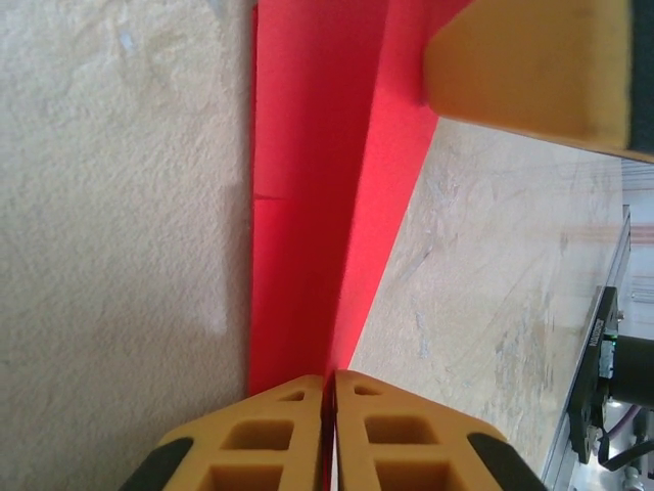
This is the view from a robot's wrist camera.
The distance separating the red paper seen at (343, 122) from the fingertips is 6cm.
